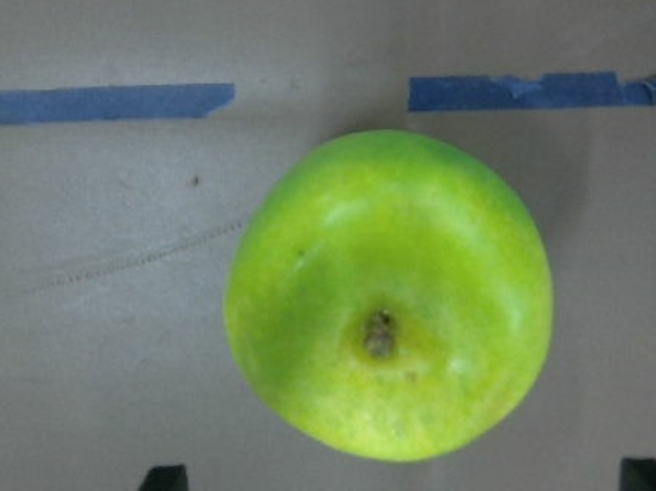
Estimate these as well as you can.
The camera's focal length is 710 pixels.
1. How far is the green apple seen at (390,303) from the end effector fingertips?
roughly 0.040 metres
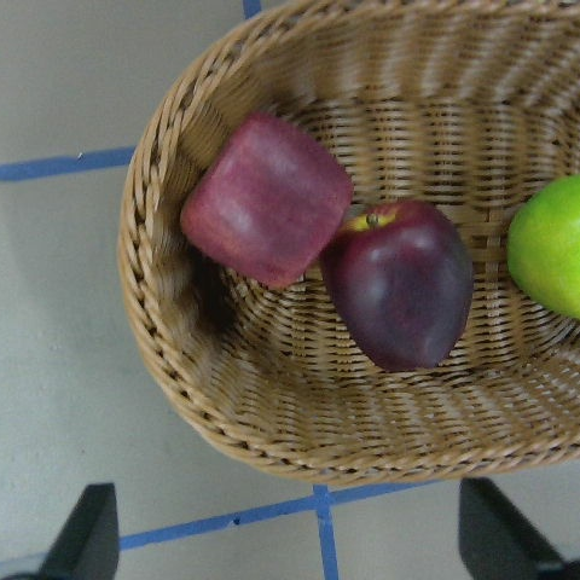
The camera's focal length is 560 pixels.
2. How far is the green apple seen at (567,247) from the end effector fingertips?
roughly 0.215 metres
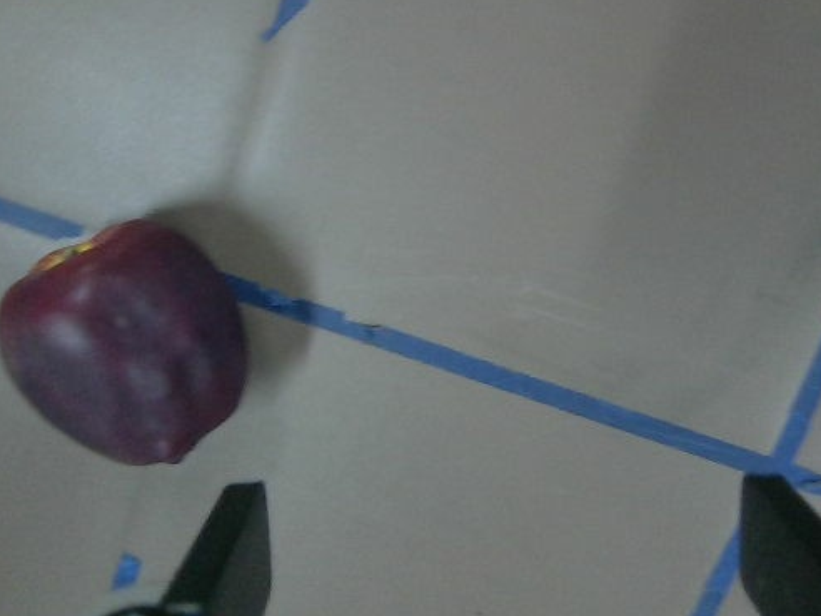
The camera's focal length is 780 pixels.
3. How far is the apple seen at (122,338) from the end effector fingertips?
roughly 0.159 metres
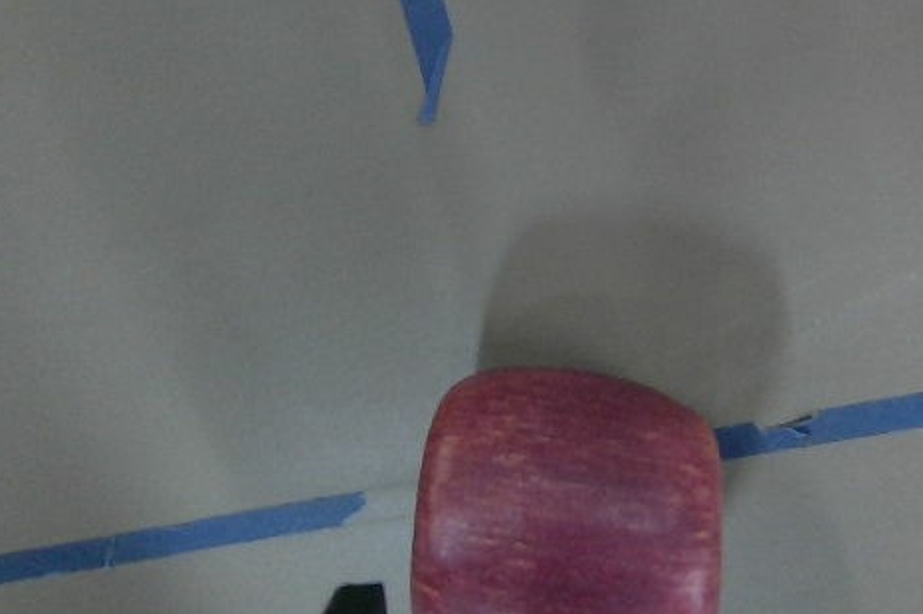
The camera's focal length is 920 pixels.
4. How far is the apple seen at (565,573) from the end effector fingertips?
roughly 0.034 metres
